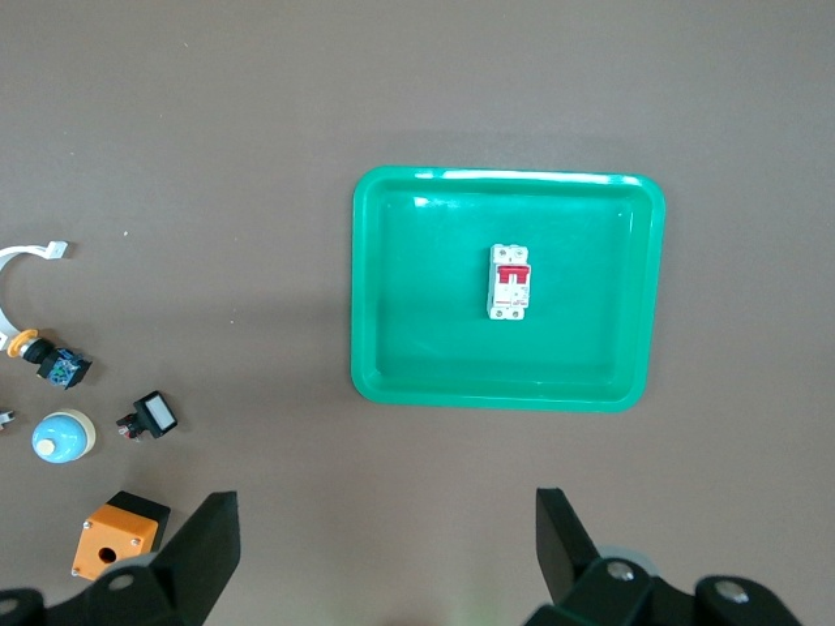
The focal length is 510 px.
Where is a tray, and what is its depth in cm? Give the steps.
Location: (427, 346)
Opposite edges: (352, 283), (656, 294)
Span in the image = sqrt((656 - 352)^2 + (294 - 283)^2) = 304 px
True span ≈ 33.5 cm
Depth = focal length * true span / span in the image = 510 * 33.5 / 304 = 56.2 cm
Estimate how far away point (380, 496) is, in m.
0.63
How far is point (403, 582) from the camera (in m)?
0.65
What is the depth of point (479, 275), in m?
0.58
